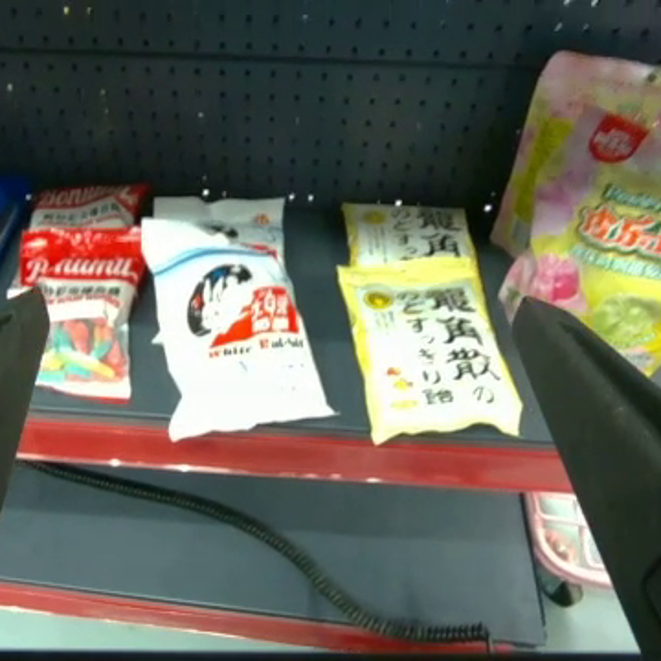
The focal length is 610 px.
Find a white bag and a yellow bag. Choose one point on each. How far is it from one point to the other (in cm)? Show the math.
White bag: at (232, 322), depth ≈ 51.7 cm
Yellow bag: at (425, 340), depth ≈ 53.1 cm
Gap in the image plane ≈ 16.9 cm
Depth gap = 53.1 - 51.7 = 1.4 cm
Distance = √(gap in the image plane² + depth gap²) = √(16.9² + 1.4²) = 17.0 cm
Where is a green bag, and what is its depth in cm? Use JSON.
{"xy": [645, 202], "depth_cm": 45.3}
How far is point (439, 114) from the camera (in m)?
0.580
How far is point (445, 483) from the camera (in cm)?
50.9
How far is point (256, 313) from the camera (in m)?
0.513
